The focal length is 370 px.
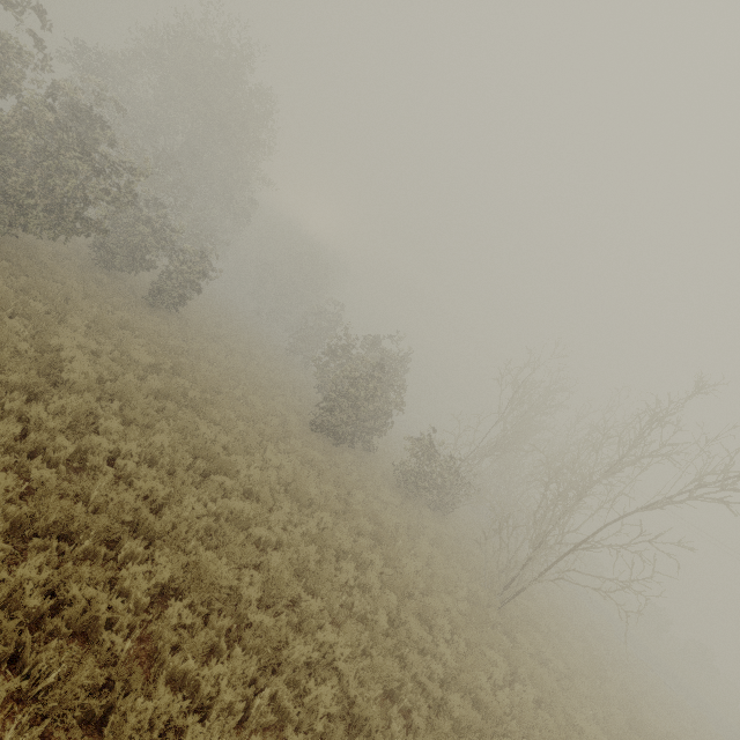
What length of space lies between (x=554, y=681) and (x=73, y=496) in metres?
14.2

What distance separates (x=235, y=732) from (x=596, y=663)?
18255 millimetres

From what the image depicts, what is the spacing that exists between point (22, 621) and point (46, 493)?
2129 millimetres

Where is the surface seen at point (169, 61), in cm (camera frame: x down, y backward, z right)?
(-2029, -2436, -1321)

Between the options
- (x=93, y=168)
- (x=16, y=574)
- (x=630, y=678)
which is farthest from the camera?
(x=630, y=678)

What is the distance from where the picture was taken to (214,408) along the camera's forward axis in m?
12.7

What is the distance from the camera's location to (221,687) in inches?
184

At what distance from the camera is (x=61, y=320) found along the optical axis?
37.4 ft

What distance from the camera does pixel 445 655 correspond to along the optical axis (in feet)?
28.1

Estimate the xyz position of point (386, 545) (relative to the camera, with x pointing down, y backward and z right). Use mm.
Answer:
(5500, -11617, 526)

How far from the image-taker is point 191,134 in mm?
28203

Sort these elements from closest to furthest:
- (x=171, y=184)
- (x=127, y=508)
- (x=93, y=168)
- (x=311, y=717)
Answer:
(x=311, y=717) → (x=127, y=508) → (x=93, y=168) → (x=171, y=184)

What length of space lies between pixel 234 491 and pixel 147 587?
149 inches

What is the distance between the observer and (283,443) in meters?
14.7

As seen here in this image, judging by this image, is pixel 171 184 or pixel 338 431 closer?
pixel 338 431

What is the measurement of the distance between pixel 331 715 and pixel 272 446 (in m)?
8.08

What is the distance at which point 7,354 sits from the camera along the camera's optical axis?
743 centimetres

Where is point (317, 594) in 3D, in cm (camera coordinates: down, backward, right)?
(492, -810, -115)

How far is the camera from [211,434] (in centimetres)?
1053

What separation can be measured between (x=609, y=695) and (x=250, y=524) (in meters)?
15.3

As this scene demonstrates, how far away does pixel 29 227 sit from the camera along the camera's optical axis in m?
12.7

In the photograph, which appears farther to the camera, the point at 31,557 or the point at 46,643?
the point at 31,557

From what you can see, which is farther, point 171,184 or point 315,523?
point 171,184
